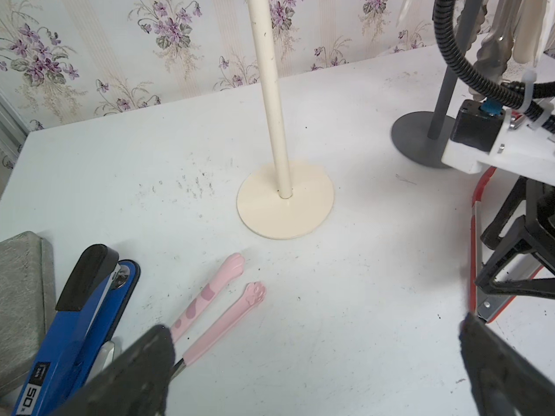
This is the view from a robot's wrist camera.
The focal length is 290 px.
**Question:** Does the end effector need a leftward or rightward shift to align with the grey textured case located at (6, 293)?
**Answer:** left

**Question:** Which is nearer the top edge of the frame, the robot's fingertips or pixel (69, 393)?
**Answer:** the robot's fingertips

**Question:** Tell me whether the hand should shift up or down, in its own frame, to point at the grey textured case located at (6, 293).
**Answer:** down

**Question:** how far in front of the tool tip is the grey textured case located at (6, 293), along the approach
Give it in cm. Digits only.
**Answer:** 15.6

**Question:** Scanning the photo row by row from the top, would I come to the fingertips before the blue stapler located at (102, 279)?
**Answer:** no

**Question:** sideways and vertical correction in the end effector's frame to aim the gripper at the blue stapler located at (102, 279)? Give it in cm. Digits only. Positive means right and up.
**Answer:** [-22.3, -14.4]

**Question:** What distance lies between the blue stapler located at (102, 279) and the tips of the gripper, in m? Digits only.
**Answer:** 0.312

